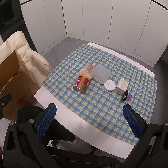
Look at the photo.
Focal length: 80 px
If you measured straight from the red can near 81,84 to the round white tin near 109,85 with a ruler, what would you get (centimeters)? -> 12.9 cm.
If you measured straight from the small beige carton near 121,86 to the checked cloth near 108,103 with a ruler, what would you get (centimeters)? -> 9.2 cm.
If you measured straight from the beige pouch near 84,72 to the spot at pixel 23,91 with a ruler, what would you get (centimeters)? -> 31.6 cm.
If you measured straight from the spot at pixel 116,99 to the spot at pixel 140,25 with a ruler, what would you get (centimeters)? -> 104.2 cm.
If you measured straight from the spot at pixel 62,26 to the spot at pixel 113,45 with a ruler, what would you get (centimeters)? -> 103.3 cm.
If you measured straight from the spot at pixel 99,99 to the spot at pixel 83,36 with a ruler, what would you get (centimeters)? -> 134.6 cm.
